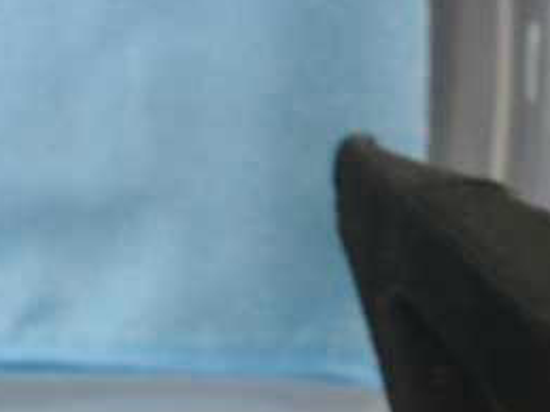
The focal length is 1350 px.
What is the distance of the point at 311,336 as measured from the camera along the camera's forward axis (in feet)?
0.996

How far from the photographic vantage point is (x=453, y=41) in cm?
33.5

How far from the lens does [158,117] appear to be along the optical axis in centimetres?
29.5

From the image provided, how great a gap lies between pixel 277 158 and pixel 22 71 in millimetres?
59

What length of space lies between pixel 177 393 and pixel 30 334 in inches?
1.39

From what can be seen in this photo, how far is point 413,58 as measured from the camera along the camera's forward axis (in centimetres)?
29.9

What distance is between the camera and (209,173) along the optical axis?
0.297 m

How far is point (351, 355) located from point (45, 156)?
8.1cm

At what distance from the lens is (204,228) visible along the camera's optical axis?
29.9 centimetres

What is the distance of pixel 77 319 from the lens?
0.988ft

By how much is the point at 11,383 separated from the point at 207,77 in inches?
3.21

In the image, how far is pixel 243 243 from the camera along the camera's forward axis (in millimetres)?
300

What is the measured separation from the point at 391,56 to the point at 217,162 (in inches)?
1.75

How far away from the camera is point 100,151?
0.296 metres

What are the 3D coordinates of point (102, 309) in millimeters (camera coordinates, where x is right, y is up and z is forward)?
(-38, -23, 301)

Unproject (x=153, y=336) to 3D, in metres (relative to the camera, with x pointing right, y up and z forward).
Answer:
(-0.027, -0.029, 0.303)

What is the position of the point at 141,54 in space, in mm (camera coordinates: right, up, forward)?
(-29, 33, 293)
